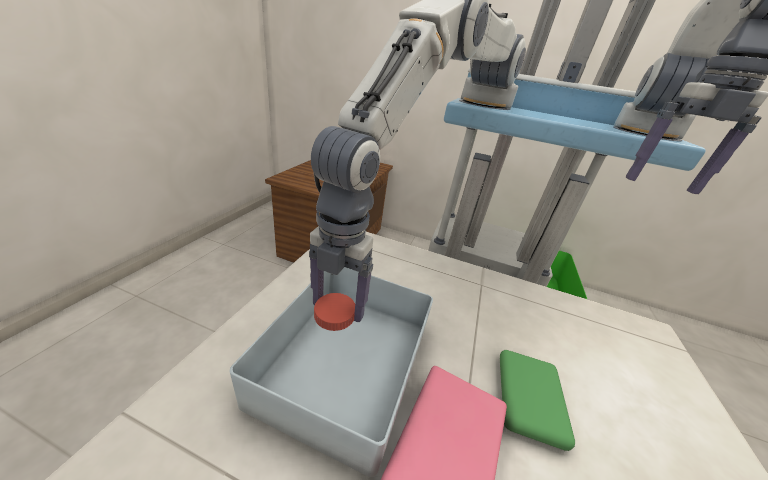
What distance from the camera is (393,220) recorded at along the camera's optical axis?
2.560 meters

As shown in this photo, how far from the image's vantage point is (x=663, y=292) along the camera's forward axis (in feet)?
6.773

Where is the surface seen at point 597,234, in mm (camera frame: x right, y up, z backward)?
(1493, 38, -2040)

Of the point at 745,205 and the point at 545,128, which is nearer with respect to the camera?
the point at 545,128

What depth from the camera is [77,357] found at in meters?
1.279

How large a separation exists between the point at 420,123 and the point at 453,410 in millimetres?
2002

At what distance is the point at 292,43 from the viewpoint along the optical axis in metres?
2.162

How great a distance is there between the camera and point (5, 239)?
1251mm

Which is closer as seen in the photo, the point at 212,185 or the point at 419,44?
the point at 419,44

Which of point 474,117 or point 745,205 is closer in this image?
point 474,117

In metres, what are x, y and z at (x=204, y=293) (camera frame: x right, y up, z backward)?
(-1.037, -0.309, -1.685)

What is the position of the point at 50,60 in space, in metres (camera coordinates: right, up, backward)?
(-1.398, 0.753, -1.222)

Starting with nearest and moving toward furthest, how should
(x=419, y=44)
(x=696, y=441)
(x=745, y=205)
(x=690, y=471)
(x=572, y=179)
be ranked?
(x=419, y=44), (x=690, y=471), (x=696, y=441), (x=572, y=179), (x=745, y=205)

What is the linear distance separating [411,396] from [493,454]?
0.511 ft

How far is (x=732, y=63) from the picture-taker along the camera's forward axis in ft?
1.261

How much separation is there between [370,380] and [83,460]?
401mm

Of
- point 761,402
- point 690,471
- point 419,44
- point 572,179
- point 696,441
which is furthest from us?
point 761,402

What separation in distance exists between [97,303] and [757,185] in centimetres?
365.7

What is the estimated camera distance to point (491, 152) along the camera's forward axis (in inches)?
80.06

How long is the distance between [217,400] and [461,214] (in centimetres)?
89.4

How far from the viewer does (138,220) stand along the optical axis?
174.1 centimetres

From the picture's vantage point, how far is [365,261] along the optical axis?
0.407m

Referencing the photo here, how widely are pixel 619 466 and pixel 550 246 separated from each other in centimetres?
68.0
